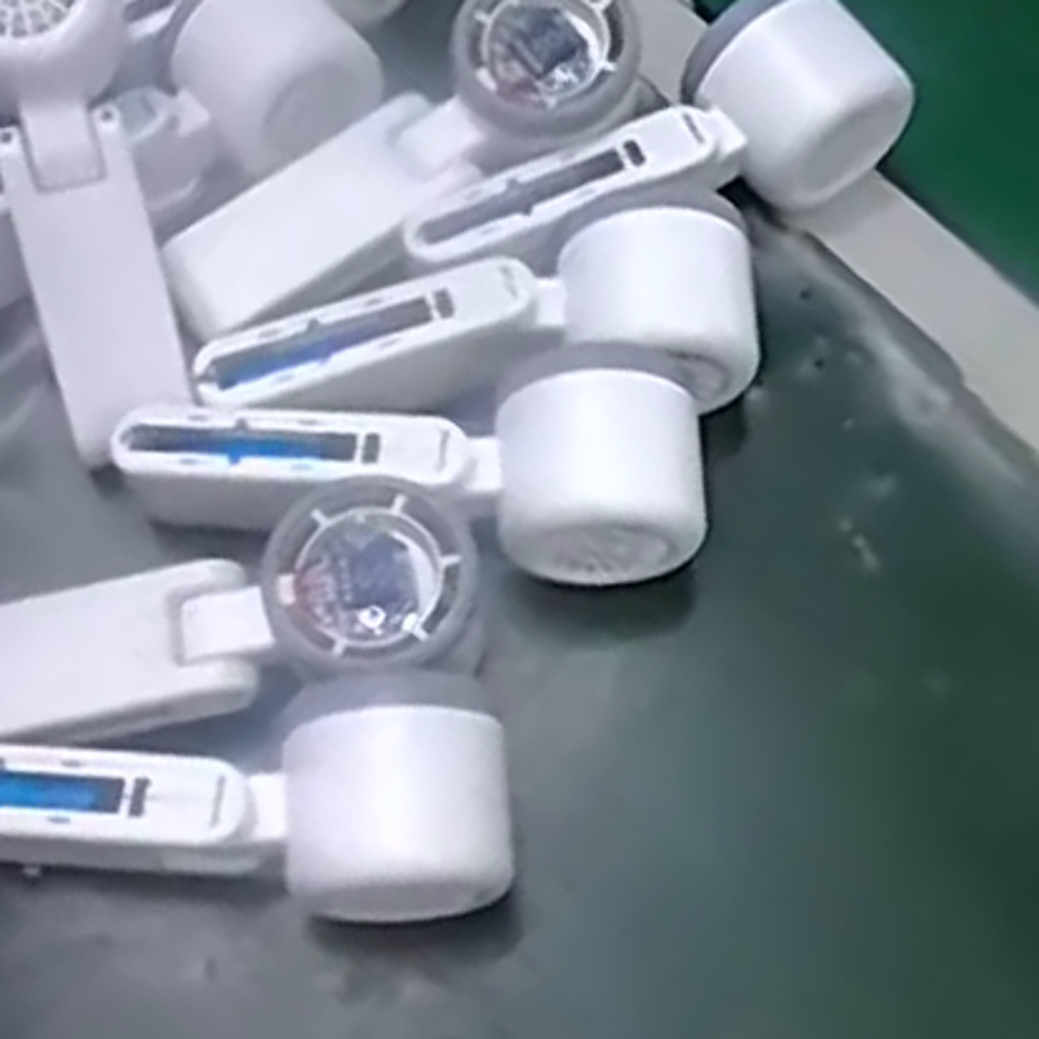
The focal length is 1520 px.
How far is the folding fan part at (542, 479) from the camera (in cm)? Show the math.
Endpoints: (113, 467), (705, 467)
Physical span ≈ 17.2 cm
Span in pixels = 705 - 113 = 592 px
Depth = focal length × physical span / span in pixels = 1520 × 17.2 / 592 = 44.2 cm
